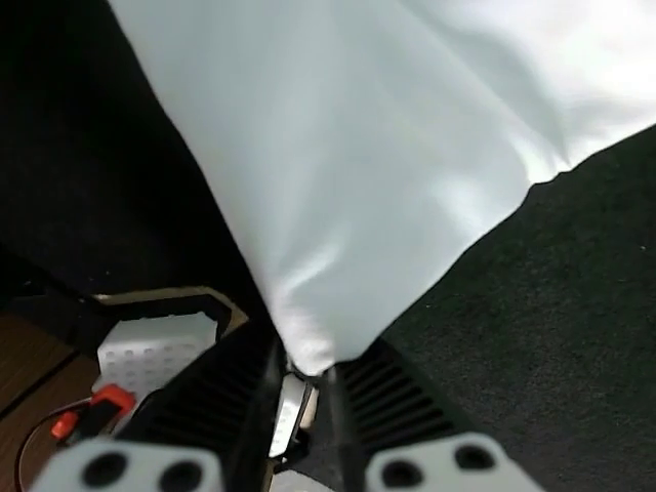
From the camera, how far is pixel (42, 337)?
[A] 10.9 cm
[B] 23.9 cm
B
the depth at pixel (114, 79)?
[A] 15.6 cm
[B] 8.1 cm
A
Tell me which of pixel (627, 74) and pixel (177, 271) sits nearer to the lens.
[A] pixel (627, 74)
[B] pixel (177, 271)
A
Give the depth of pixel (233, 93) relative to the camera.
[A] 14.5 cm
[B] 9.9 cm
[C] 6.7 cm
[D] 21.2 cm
A
